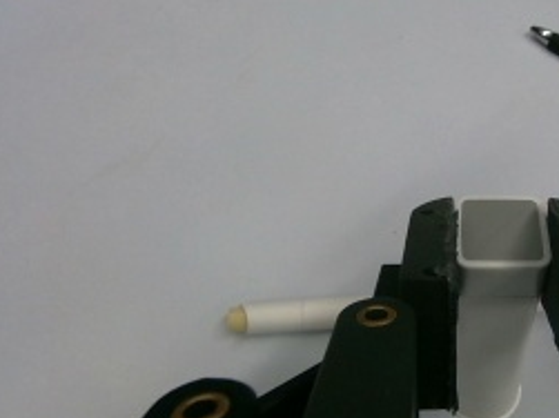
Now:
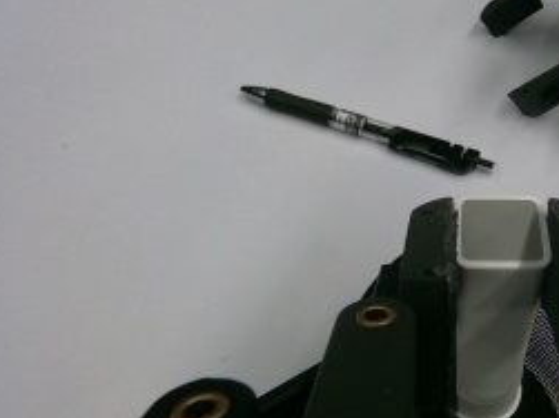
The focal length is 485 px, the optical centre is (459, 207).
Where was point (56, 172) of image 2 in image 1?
[395, 57]
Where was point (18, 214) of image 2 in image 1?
[371, 79]
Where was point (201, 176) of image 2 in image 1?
[496, 88]
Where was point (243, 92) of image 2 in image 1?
[531, 31]
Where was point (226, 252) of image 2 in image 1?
[513, 147]
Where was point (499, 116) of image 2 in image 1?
out of view
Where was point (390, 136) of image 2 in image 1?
out of view
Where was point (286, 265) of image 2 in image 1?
[557, 171]
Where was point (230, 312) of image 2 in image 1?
[515, 191]
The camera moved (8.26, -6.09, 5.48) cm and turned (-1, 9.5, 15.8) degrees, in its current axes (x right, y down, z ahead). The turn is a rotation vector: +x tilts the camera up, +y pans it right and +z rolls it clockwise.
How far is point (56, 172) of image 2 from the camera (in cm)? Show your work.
Match in image 1: (395, 57)
Lens distortion: small
With the camera's turn undone = (395, 57) rotated by (1, -9.5, -15.8) degrees = (269, 77)
Parallax in x = 269 - 56 = 213 px
Pixels from centre = 269 - 459 = -190 px
Depth = (focal length × move right - pixels from centre × move ahead) / parallax = (485 × 8.26 - (-190) × 5.48) / 213 = (4006.1 - (-1041.2)) / 213 = 5047.3 / 213 = 23.7 cm
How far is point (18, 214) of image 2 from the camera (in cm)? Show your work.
Match in image 1: (371, 79)
Lens distortion: small
With the camera's turn undone = (371, 79) rotated by (1, -9.5, -15.8) degrees = (250, 105)
Parallax in x = 250 - 18 = 232 px
Pixels from centre = 250 - 459 = -209 px
Depth = (focal length × move right - pixels from centre × move ahead) / parallax = (485 × 8.26 - (-209) × 5.48) / 232 = (4006.1 - (-1145.32)) / 232 = 5151.42 / 232 = 22.2 cm
